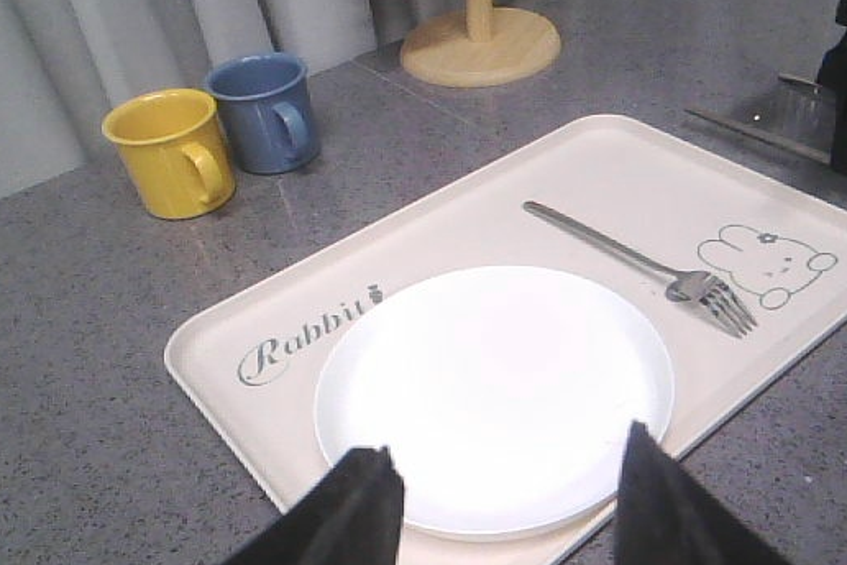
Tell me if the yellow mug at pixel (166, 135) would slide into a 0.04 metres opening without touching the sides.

no

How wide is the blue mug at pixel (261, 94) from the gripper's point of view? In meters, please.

0.065

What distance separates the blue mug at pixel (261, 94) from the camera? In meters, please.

0.570

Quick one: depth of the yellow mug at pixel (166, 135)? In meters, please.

0.584

